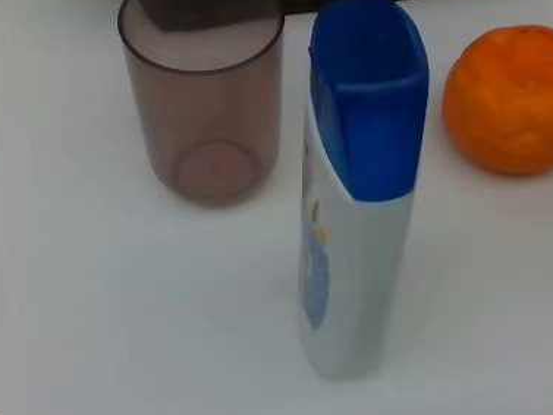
Compute the norm of the vector from the surface at (490,72) to the surface at (478,393). Roughly is fine. Tell me briefly.
=> My estimate is 15 centimetres.
Camera-to-surface at (412,362) range? Roughly is fine. Tell me briefly.
=> Around 39 centimetres.
how far away is the surface at (478,393) from the camera in this shot
Roughly is fine. Tell me briefly.
=> I'd estimate 38 centimetres.
What's the distance from my viewpoint to the surface at (160,261)? Roughly is fine. Tell me briefly.
=> Depth: 42 centimetres.
how far between the surface at (541,69) and the surface at (197,65)
Roughly is fine. Tell me briefly.
=> 16 centimetres
